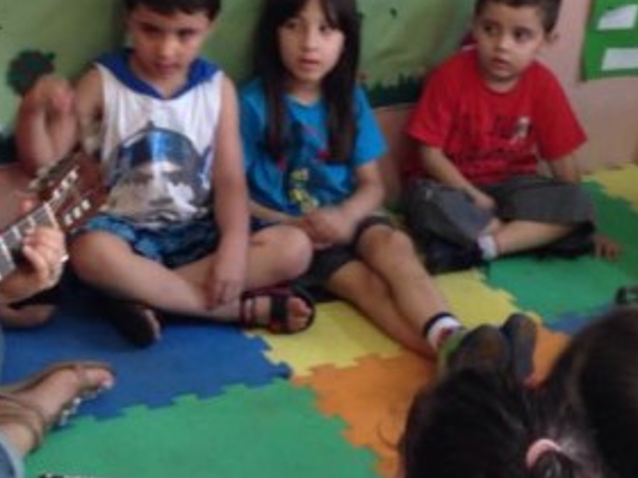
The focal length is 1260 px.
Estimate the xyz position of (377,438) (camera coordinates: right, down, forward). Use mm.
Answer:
(104, 366, 2396)

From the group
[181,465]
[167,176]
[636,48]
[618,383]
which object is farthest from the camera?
[636,48]

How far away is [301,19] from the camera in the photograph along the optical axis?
9.02ft

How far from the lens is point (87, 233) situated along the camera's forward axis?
2.64m

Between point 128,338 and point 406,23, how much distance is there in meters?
1.06

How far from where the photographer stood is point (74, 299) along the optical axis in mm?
2736

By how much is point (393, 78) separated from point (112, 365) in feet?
3.51

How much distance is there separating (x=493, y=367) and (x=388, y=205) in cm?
190

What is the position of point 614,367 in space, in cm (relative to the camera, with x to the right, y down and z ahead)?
(34, 15, 150)

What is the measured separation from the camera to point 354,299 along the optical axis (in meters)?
2.83

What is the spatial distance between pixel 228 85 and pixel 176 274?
435mm

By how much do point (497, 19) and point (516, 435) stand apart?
72.6 inches

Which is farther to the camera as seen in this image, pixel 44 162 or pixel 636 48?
pixel 636 48

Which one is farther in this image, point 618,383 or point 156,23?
point 156,23

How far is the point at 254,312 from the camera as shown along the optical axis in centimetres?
268

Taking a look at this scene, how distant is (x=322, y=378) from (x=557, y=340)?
0.54m

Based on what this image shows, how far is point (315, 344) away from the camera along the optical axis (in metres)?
2.68

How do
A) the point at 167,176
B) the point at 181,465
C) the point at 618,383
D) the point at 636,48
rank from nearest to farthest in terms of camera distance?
the point at 618,383
the point at 181,465
the point at 167,176
the point at 636,48

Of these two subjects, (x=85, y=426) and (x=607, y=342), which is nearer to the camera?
(x=607, y=342)

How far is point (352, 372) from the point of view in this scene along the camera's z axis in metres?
2.59

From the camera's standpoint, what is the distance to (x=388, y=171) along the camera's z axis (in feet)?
10.6

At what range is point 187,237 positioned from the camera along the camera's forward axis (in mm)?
2763

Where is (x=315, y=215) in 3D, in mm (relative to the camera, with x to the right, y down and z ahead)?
(-9, -55, 2873)
